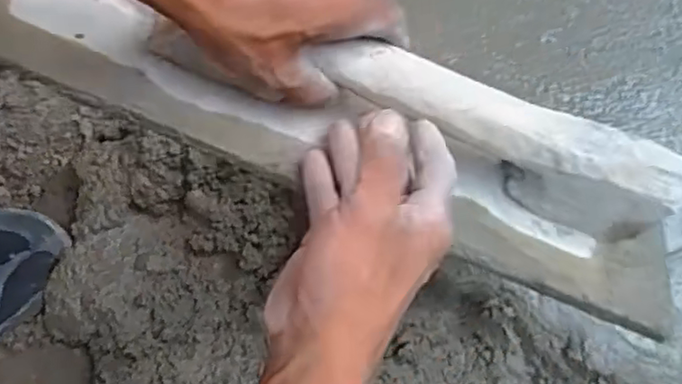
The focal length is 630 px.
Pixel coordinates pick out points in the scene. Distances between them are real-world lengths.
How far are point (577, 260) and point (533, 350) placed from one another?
22.4 centimetres

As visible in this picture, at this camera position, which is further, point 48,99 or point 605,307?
point 48,99

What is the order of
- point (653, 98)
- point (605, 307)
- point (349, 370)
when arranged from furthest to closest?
1. point (653, 98)
2. point (605, 307)
3. point (349, 370)

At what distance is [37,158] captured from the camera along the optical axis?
626 mm

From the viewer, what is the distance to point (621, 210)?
41.2 centimetres

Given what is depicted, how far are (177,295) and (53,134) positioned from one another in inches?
8.63

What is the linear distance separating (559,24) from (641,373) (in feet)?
1.20

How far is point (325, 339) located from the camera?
0.26 metres

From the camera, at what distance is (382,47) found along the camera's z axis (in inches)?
14.52

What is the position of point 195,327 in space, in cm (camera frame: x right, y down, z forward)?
(-13.7, 12.7, 57.8)

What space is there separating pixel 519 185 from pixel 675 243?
29.3cm

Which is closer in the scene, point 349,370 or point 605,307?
point 349,370

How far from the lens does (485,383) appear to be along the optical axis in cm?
60.2

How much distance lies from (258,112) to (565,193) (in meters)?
0.20

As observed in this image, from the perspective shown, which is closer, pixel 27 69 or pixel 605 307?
pixel 27 69

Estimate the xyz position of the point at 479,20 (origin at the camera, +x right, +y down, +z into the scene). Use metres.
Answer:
(0.150, -0.188, 0.703)

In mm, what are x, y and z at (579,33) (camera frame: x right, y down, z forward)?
(257, -171, 706)

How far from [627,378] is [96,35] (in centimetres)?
52.9

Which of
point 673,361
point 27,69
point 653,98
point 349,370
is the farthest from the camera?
point 653,98

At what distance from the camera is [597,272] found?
0.42 meters

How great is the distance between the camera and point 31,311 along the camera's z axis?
1.896 feet

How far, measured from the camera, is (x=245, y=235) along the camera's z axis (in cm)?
62.2

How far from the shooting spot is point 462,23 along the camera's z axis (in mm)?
699
